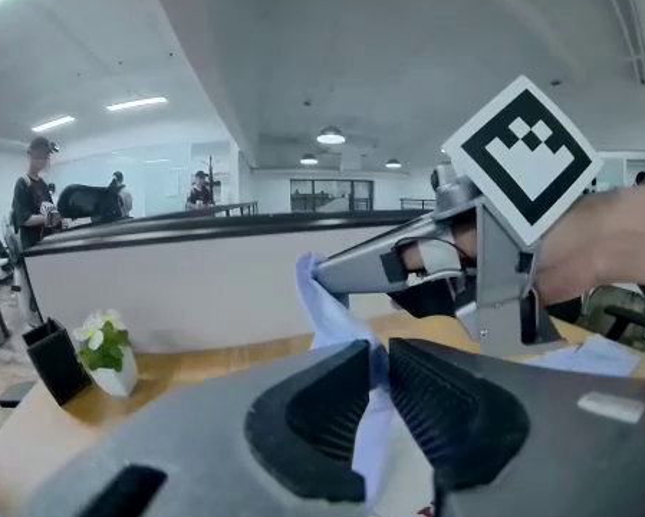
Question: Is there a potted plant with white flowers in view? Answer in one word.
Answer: Yes

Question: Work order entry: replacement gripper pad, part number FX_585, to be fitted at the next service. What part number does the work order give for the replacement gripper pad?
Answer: The work order gives the part number as FX_585.

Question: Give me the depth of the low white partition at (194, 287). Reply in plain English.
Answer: The image puts the low white partition at (194, 287) at a depth of 42 cm.

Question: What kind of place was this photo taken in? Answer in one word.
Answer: Office

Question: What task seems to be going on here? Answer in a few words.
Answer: Handling or folding a cloth

